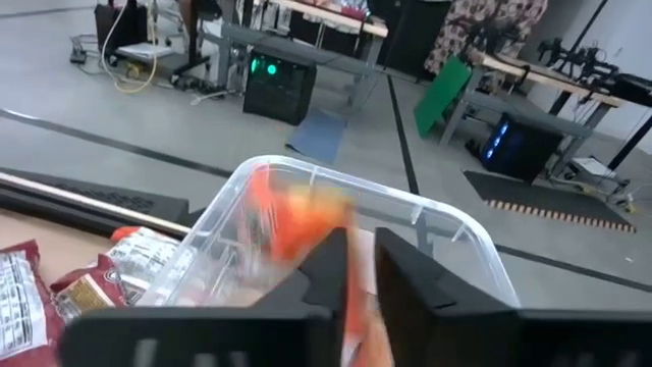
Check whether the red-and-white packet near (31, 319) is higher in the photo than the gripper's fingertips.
no

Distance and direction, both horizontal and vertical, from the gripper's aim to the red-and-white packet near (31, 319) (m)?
left by 0.194 m, down by 0.091 m

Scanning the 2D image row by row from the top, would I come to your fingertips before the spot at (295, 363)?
yes

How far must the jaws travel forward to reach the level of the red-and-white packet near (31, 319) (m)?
0.063 m

